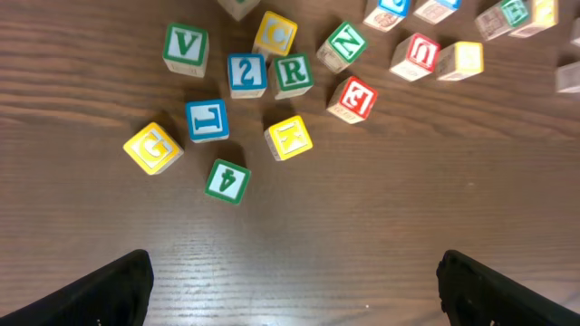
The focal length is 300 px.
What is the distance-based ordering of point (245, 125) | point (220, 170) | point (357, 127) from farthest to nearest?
point (357, 127), point (245, 125), point (220, 170)

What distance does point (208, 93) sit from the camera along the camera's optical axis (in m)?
0.263

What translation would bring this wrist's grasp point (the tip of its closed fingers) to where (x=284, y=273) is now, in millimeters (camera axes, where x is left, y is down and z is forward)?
(7, 70, 181)

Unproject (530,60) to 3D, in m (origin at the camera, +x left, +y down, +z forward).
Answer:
(-0.285, -0.123, 0.348)

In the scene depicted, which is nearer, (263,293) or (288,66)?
(288,66)

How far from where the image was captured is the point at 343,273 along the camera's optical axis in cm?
29.0

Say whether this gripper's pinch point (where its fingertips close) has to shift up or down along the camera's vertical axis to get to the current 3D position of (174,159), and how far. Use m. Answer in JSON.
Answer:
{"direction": "up", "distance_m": 0.037}

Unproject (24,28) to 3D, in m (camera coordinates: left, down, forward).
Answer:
(0.212, -0.107, 0.231)

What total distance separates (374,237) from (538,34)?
31.9 cm

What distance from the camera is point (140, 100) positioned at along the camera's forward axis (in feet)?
0.819

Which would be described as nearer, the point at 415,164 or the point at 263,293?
the point at 263,293

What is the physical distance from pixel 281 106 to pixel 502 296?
23.6 centimetres

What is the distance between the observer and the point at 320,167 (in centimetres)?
28.6

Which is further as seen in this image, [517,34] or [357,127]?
[517,34]

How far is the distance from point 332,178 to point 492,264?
0.218 metres

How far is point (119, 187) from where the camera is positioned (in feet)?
0.804

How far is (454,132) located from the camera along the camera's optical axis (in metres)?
0.322

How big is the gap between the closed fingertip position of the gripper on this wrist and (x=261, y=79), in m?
0.182

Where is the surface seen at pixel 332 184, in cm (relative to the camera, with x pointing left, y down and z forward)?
(-3.9, 2.1, 28.8)

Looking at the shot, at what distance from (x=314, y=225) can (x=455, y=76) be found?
0.213 m

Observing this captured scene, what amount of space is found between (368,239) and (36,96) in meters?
0.316

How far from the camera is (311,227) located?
28.3 cm

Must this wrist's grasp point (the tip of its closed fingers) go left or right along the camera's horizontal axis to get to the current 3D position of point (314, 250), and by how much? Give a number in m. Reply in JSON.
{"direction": "right", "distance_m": 0.023}

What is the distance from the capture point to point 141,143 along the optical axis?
22.2 cm

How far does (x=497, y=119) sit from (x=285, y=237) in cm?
27.7

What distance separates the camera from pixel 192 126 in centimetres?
23.0

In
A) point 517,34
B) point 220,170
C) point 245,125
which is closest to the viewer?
point 220,170
